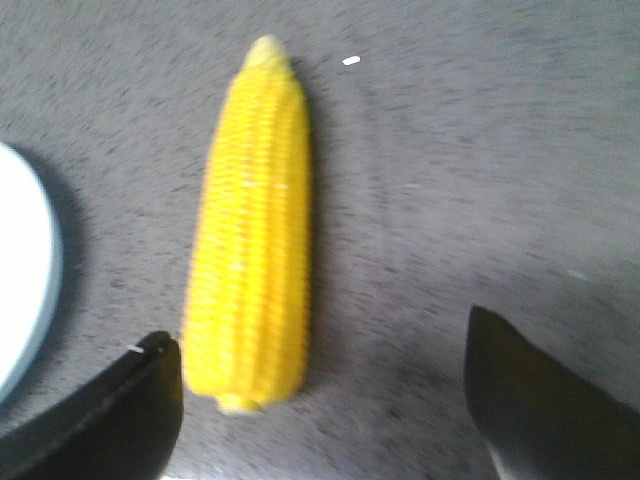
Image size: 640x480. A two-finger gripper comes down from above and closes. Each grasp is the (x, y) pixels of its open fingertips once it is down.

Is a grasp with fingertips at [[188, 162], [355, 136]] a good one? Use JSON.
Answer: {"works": true}

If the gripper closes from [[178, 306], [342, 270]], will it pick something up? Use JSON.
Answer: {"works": true}

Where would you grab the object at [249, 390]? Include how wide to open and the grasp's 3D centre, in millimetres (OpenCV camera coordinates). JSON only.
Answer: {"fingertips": [[201, 203], [332, 196]], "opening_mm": 65, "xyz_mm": [-25, -14, 235]}

